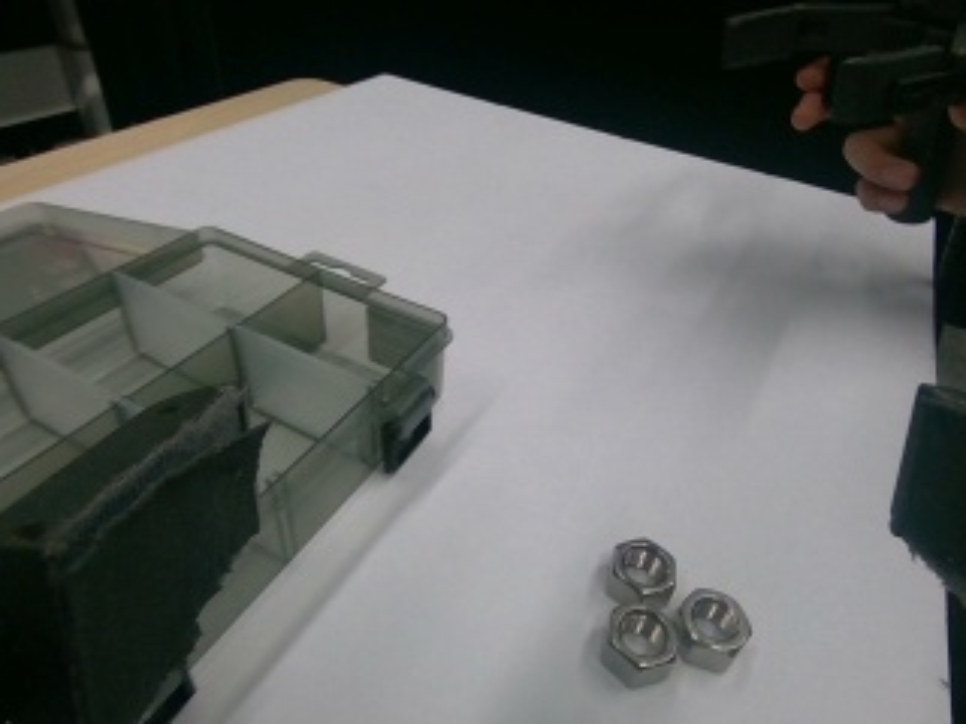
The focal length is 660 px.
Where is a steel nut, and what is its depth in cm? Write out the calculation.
Position in the image: (641, 565)
Endpoints: (608, 574), (674, 574)
Span in pixels = 674 - 608 = 66 px
Real span ≈ 2.2 cm
Distance from the camera = focal length × real span / span in pixels = 660 × 2.2 / 66 = 22.0 cm
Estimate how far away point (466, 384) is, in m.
0.29
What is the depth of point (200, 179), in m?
0.42
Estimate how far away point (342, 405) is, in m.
0.23
